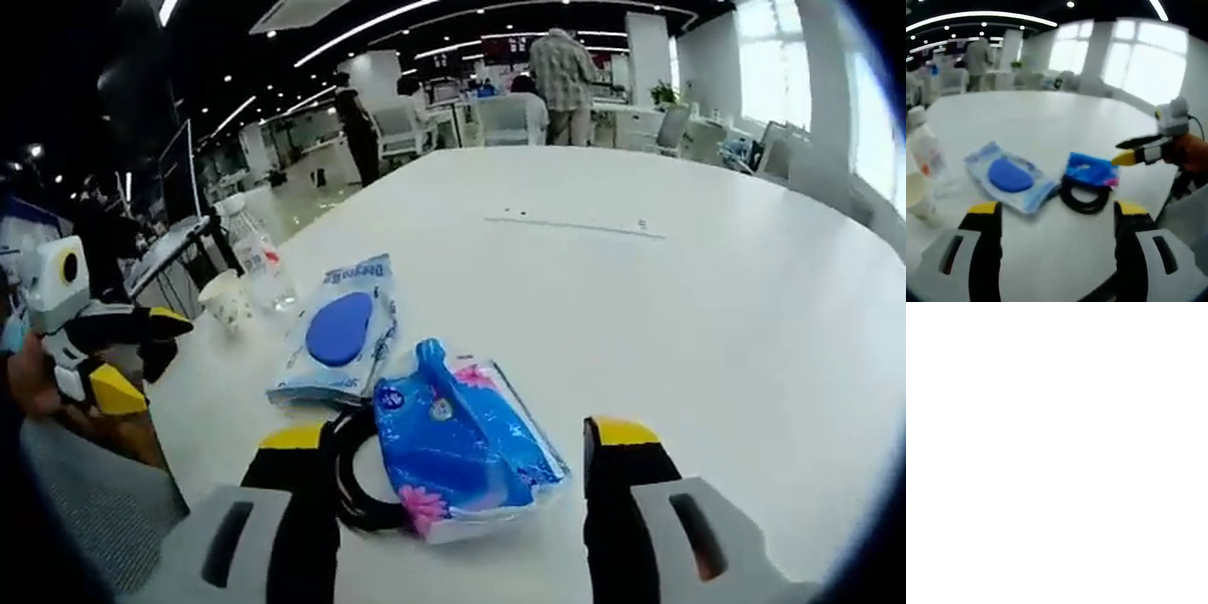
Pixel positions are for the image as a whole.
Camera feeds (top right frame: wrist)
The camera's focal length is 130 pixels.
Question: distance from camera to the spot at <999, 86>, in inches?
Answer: 95.2 inches from the camera.

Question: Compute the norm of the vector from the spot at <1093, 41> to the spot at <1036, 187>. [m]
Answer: Approximately 3.528 metres.

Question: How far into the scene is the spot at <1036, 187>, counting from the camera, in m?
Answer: I'd estimate 0.259 metres.

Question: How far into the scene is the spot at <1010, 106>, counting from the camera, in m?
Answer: 0.646 metres.

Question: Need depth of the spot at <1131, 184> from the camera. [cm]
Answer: Its depth is about 33.0 centimetres.

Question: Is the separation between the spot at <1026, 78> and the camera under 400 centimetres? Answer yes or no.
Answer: yes

